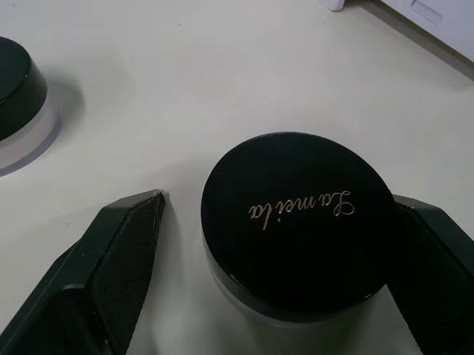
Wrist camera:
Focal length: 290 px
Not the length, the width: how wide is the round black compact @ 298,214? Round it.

~5 centimetres

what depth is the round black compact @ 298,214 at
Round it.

~7 centimetres

